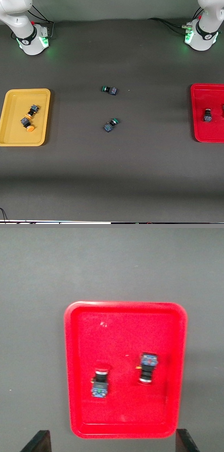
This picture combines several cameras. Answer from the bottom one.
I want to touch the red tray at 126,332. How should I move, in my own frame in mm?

6 millimetres right, 103 millimetres up, 341 millimetres forward

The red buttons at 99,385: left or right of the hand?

left

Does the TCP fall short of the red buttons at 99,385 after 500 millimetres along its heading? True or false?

false

